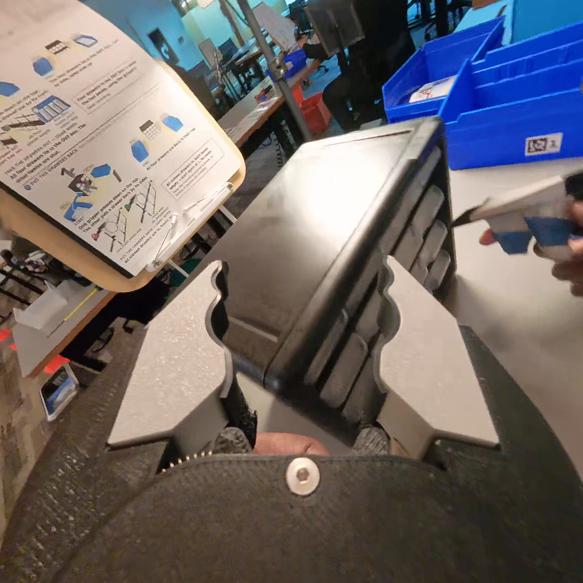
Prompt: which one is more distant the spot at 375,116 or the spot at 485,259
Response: I'd go with the spot at 375,116.

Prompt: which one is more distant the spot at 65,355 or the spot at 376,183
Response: I'd go with the spot at 65,355.

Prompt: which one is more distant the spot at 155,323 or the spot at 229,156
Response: I'd go with the spot at 229,156.

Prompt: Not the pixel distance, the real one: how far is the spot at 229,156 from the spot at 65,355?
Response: My estimate is 1.474 m.

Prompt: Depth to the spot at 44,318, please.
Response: 1.559 m from the camera.

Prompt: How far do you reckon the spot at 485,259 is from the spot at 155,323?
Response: They're about 0.414 m apart.

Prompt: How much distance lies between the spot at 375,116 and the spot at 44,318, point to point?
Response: They're about 2.758 m apart.

